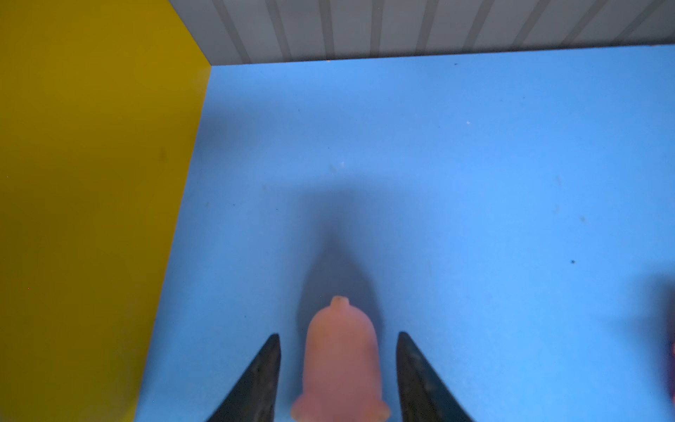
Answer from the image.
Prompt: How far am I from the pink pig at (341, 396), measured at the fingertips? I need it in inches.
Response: around 0.6 in

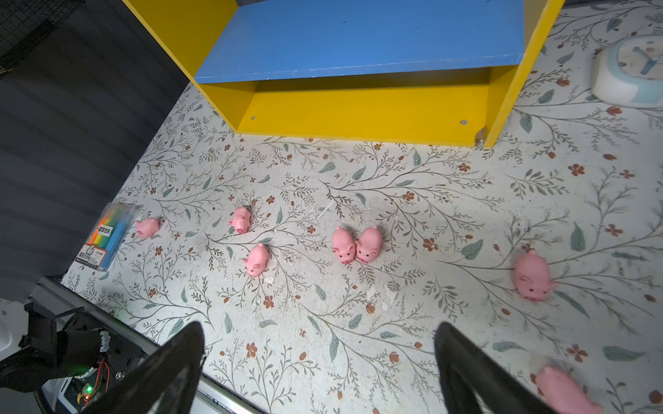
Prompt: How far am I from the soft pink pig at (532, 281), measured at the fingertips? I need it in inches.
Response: around 11.1 in

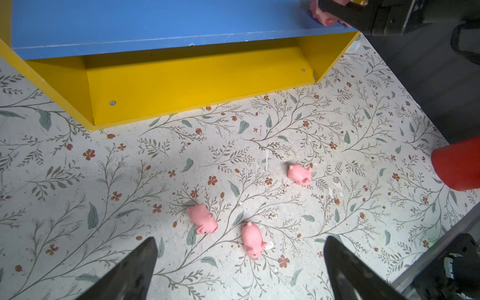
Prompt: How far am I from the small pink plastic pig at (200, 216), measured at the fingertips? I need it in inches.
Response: around 6.4 in

